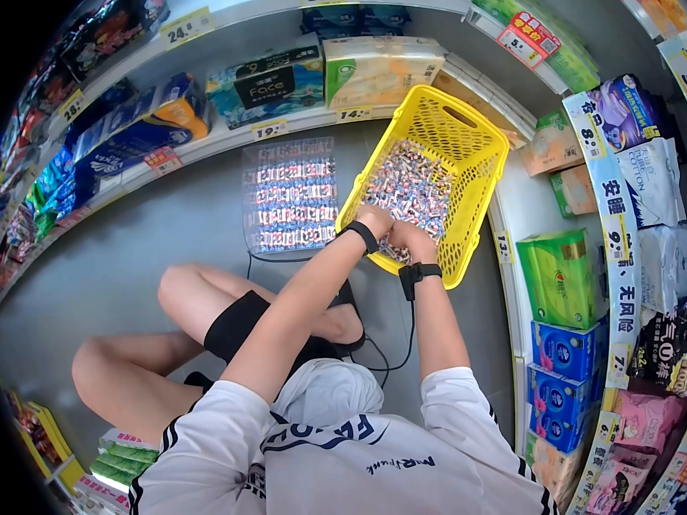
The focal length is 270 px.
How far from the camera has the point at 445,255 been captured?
2.111ft

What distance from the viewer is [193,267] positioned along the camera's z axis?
20.13 inches

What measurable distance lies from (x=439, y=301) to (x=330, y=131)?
61.5cm

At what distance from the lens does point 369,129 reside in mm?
775

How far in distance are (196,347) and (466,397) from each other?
567 mm

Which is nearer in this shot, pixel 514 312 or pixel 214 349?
pixel 214 349

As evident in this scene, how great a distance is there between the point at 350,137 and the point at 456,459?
2.801 ft

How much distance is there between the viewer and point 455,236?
63.0 cm

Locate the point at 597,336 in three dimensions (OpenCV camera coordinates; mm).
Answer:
(673, 211, 434)

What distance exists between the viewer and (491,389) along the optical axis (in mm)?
825

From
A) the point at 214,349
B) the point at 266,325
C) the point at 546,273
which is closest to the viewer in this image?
the point at 266,325

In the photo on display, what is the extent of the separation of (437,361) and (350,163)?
2.202ft

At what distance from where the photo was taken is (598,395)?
0.443m

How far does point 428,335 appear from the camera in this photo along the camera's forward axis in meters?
0.402

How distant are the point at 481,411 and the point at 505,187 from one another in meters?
0.663

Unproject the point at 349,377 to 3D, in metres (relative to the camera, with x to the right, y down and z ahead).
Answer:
(0.005, 0.216, 0.445)

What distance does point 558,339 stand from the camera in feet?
1.781

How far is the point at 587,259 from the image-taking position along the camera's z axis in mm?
453

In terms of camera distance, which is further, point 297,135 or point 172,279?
point 297,135

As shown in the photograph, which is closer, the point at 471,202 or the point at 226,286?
the point at 226,286

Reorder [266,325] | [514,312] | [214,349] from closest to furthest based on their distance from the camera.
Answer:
[266,325]
[214,349]
[514,312]

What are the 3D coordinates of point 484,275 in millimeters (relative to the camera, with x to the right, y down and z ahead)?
(490, 62, 826)

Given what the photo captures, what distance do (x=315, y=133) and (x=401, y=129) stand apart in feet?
0.887
